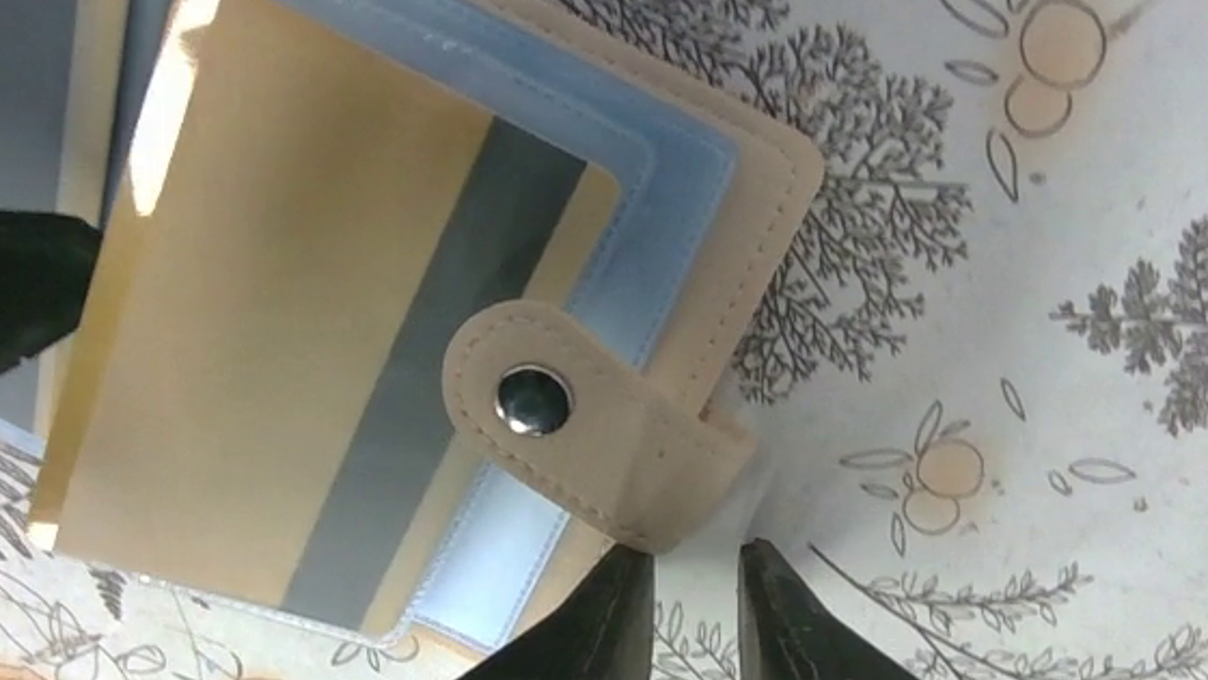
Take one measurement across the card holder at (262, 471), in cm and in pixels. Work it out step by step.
Real size ≈ 7.9 cm
Edge pixels: (113, 206), (714, 380)
Size in the image = √((714 - 113)² + (380 - 206)²) = 626 px
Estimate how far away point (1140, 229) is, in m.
0.124
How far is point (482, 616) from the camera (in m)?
0.158
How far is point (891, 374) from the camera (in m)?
0.136
